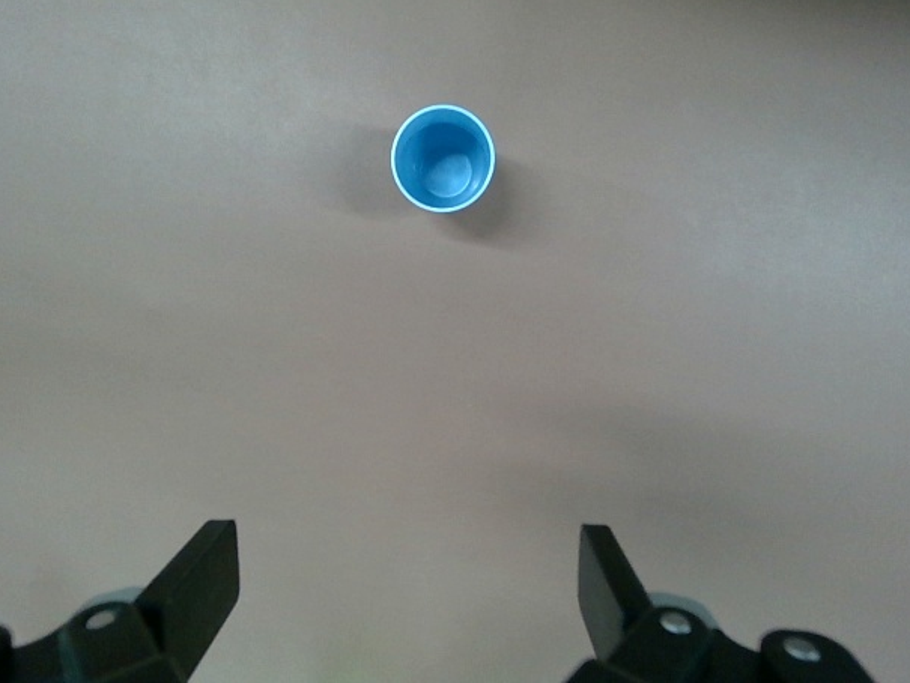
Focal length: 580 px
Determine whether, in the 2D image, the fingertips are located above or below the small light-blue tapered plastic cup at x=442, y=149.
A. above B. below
B
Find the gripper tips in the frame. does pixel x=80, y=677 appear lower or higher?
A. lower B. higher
A
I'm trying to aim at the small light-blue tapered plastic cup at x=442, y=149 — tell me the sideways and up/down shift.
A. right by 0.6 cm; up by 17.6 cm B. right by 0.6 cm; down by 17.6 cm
A
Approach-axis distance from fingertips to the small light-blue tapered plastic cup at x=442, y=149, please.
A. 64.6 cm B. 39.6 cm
B
